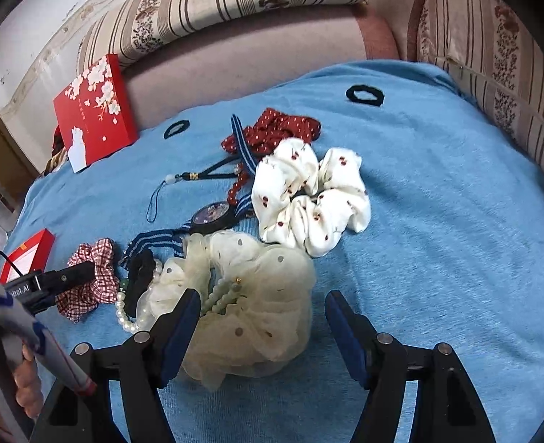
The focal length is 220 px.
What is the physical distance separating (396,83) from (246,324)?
0.437m

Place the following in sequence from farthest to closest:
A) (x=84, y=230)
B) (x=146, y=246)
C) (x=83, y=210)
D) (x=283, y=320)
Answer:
1. (x=83, y=210)
2. (x=84, y=230)
3. (x=146, y=246)
4. (x=283, y=320)

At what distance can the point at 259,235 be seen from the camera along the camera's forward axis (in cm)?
16.2

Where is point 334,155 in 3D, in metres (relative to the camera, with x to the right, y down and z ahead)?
(0.045, -0.048, 0.151)

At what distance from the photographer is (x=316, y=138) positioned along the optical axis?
0.716ft

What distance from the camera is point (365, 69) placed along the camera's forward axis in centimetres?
35.4

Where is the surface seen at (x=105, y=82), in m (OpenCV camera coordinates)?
(-0.350, -0.307, 0.308)

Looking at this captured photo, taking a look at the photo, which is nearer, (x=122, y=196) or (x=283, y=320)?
(x=283, y=320)

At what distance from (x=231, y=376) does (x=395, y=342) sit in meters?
0.099

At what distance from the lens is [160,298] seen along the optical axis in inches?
5.18

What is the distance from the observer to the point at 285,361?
9.7 cm

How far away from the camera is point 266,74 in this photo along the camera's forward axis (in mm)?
407

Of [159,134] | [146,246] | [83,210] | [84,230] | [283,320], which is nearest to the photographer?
[283,320]

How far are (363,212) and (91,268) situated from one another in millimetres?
231

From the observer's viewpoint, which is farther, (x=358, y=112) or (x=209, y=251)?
(x=358, y=112)

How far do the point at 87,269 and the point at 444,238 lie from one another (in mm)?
296

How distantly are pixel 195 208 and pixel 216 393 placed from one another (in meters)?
0.165

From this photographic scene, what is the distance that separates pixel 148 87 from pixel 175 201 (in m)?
0.399

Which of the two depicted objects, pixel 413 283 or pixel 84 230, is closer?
pixel 413 283

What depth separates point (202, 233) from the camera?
0.180 metres

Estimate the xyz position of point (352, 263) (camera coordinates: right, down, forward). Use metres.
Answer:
(0.054, 0.027, 0.139)

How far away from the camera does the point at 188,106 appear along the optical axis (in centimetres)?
44.8

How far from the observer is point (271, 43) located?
0.359 metres
